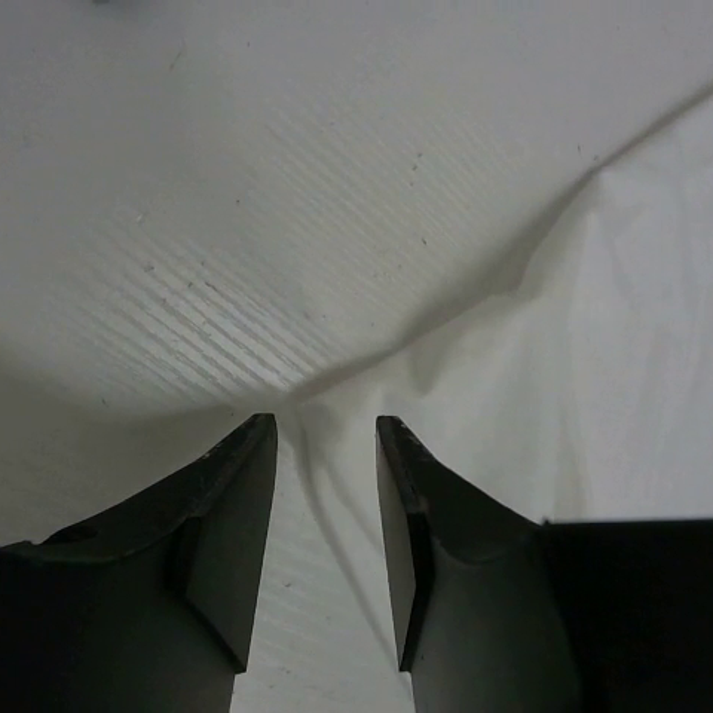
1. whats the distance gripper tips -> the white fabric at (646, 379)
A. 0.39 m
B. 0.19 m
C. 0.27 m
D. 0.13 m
B. 0.19 m
